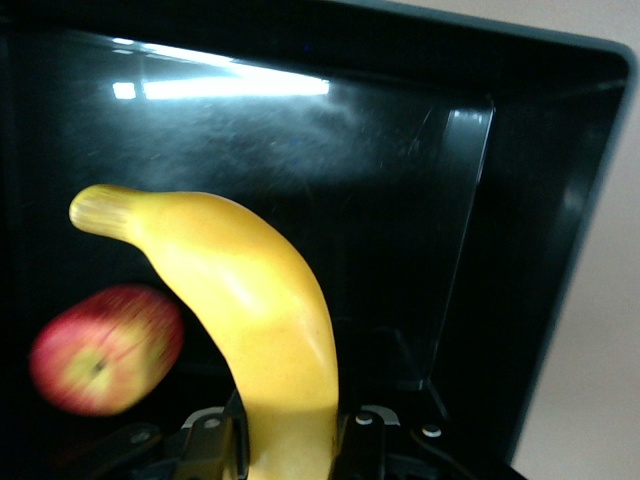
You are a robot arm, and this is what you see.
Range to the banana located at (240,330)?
119 millimetres
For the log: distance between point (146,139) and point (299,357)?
184 millimetres
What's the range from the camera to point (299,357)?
121 millimetres
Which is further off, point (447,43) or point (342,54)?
Point (342,54)
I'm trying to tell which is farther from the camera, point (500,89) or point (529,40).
Point (500,89)
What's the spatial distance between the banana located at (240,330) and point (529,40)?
147 millimetres
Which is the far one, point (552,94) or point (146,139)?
Point (146,139)
